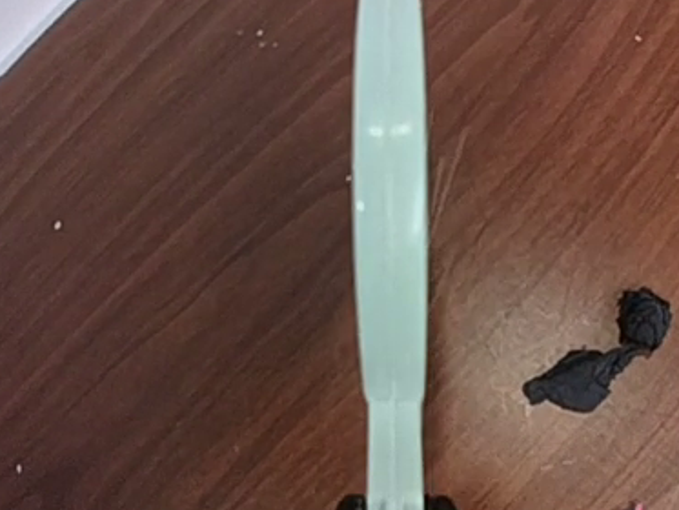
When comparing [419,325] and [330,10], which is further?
[330,10]

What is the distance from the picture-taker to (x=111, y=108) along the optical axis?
0.310 m

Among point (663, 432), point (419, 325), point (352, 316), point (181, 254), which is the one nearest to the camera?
point (419, 325)

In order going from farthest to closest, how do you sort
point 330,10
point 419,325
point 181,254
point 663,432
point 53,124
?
point 53,124 → point 330,10 → point 181,254 → point 663,432 → point 419,325

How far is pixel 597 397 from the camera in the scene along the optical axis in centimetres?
20.5

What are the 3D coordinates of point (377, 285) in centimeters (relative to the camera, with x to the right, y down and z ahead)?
(0.5, 0.4, 8.4)

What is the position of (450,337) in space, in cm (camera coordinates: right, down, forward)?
(4.2, 3.2, 22.8)

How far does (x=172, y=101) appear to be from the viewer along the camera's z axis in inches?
11.83

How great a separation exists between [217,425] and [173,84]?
0.173 m

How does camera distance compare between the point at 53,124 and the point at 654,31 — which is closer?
the point at 654,31

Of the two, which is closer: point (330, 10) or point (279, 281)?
point (279, 281)

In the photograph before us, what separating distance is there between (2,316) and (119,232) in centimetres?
8.2

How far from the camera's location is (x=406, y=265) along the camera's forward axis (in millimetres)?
82

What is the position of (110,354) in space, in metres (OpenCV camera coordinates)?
(-0.104, 0.046, 0.264)

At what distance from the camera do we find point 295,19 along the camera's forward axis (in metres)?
0.297

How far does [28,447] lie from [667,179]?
0.310m

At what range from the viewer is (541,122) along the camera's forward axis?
0.806 feet

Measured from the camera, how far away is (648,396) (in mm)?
202

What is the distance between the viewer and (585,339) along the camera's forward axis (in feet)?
0.705

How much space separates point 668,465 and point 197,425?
18.4 centimetres

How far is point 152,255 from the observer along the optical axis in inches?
10.77

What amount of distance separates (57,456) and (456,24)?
27.5 centimetres

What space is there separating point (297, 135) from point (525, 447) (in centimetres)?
16.5
